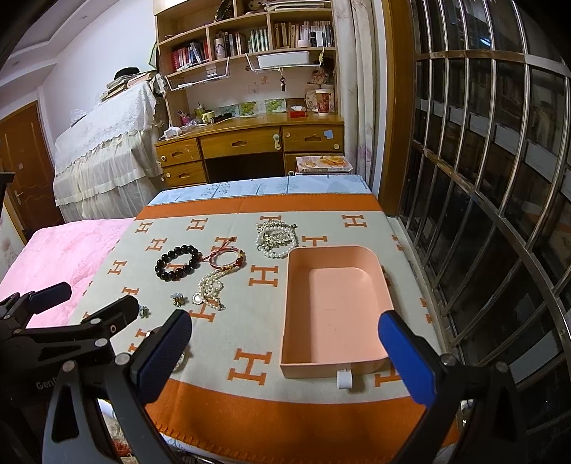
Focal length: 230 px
> Estimate the distance that separates the point at (176, 290) and the point at (174, 111). Measure in mm.
1546 mm
> If you measured from the camera, would the point at (287, 219) or the point at (317, 381) be closer?
the point at (317, 381)
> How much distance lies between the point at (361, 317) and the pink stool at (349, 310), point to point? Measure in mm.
I don't see a pink stool.
